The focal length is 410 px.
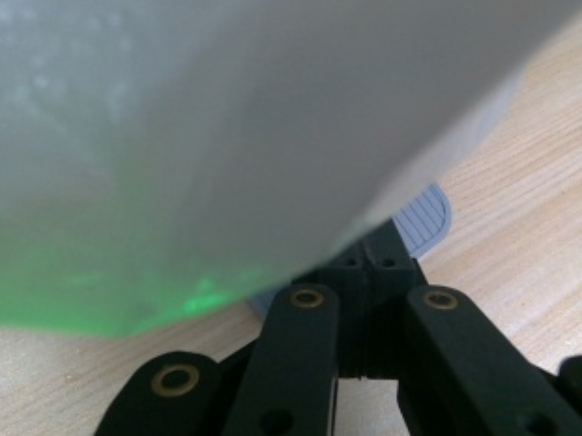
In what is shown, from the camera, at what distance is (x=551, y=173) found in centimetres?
15.2

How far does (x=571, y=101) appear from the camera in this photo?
17.6 cm

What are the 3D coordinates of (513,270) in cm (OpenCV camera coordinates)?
(7.3, 1.7, 12.9)

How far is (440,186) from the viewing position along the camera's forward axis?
0.476 feet

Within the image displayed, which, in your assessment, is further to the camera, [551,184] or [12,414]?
[551,184]

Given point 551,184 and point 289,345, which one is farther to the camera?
point 551,184

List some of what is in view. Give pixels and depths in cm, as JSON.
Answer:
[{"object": "ribbed grey pedal", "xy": [425, 218], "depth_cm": 13.5}]

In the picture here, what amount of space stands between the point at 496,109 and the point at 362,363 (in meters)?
0.14

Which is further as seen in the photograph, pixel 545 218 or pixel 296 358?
pixel 545 218

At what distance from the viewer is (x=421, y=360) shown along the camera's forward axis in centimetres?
6.1

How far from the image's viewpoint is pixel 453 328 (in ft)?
0.20

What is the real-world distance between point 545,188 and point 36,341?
173 mm

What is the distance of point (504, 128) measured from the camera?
0.16 m

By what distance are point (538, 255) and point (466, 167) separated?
1.60 inches

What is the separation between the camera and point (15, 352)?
4.25 inches

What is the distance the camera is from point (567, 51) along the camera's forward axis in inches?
7.78

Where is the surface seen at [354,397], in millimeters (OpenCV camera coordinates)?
(16, 45, 100)
